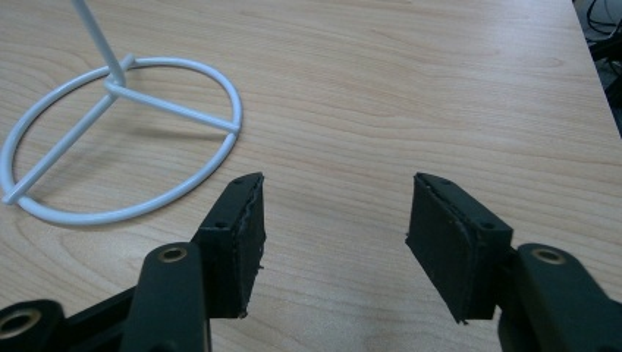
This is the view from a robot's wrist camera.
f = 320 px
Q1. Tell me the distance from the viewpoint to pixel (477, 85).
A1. approx. 212mm

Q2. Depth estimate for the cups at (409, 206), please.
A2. This photo doesn't show any cups.

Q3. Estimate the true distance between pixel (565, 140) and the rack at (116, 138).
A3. approx. 263mm

